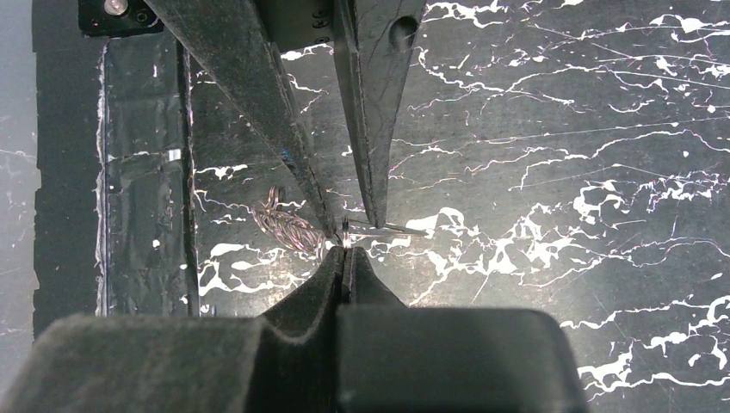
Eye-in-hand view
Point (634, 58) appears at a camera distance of 12.8 inches.
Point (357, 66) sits 4.0 inches from the camera.
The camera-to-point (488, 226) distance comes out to 11.9 inches.
